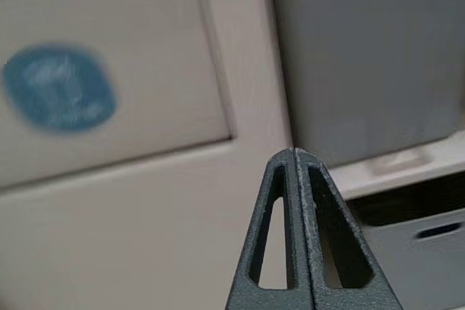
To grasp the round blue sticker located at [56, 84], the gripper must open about 9.3cm.
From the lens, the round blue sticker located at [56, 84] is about 40.8cm away.
